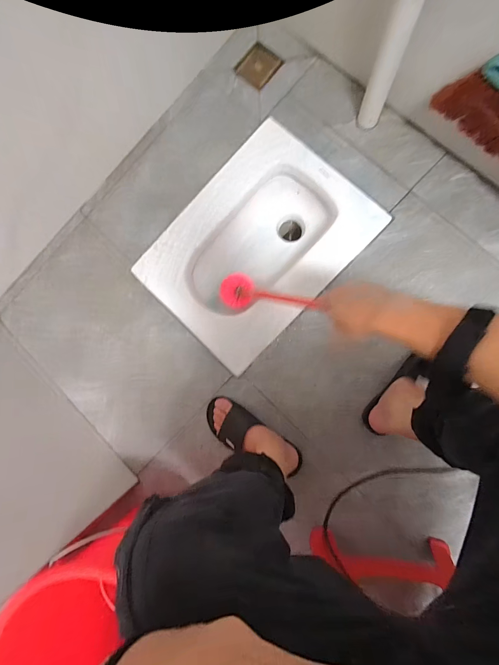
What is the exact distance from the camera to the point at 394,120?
0.704 meters

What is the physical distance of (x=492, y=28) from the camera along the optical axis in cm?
48.8

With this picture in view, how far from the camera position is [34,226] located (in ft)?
2.473

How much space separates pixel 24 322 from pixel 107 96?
2.036ft

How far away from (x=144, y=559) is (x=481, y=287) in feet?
2.610

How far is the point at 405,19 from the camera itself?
50.0 cm

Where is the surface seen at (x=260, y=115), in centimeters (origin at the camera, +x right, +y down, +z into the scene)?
(2.8, -56.6, 76.5)

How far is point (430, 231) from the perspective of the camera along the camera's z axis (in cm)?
69.1

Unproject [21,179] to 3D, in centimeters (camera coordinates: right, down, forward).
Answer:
(-52.0, -34.9, 66.8)

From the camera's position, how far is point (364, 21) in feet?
2.232

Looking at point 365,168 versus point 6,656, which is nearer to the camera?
point 6,656

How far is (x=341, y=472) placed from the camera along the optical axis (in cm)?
68.1

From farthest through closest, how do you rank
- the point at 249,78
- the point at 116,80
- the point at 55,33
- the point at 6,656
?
1. the point at 249,78
2. the point at 116,80
3. the point at 55,33
4. the point at 6,656

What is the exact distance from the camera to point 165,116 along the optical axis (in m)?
0.797

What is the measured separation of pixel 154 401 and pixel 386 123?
0.895 meters

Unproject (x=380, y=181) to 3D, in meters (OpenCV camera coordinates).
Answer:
(0.318, -0.369, 0.713)

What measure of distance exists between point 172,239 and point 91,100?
343mm

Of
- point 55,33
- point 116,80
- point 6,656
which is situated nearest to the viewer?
point 6,656

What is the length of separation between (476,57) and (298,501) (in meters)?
0.950

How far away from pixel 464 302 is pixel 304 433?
47.4 centimetres

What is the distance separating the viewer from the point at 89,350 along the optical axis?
0.787 m

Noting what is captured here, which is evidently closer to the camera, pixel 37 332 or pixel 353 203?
pixel 353 203
